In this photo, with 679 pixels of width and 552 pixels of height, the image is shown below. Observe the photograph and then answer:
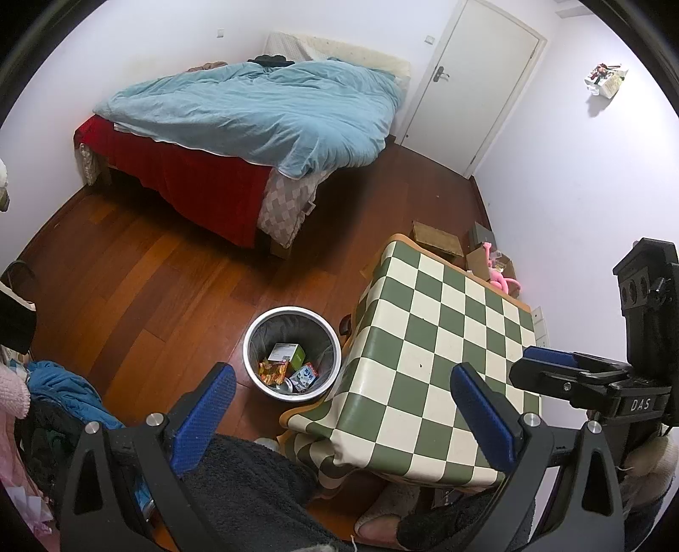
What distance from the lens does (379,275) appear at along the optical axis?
632 mm

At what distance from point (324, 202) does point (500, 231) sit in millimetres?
1249

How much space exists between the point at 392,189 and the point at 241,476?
1821 millimetres

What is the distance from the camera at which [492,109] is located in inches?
69.05

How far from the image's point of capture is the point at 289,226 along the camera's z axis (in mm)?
846

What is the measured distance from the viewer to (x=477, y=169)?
229.9 cm

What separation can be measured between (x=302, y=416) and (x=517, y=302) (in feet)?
2.398

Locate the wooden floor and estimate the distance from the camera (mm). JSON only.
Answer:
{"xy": [149, 276], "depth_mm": 842}

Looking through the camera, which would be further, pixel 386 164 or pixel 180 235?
pixel 386 164

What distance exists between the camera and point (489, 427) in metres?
0.076

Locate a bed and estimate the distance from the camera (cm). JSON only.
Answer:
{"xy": [255, 111], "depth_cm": 63.9}

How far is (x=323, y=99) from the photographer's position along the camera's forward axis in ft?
3.547

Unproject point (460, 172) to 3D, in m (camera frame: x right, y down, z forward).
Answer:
(1.274, -1.254, 2.408)

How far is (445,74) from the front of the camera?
5.464 feet

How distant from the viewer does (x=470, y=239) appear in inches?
63.78

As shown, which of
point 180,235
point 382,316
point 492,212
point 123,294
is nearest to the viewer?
point 382,316

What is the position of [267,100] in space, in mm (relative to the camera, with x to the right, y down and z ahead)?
(-336, -838, 908)

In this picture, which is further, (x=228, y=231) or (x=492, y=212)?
(x=492, y=212)

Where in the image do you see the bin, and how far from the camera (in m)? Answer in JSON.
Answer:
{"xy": [292, 355], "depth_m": 0.708}

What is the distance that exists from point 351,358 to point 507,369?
414mm
